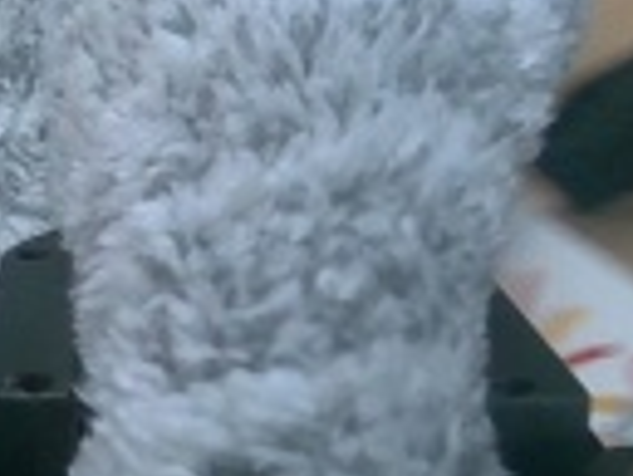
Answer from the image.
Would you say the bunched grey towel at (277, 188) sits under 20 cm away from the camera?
yes
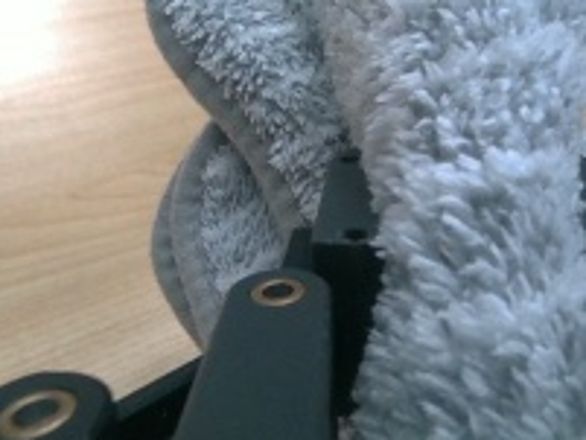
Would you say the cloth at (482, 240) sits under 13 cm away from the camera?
yes
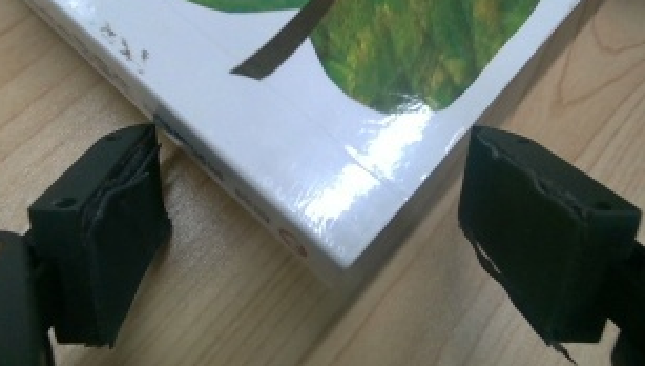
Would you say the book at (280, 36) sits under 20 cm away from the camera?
yes
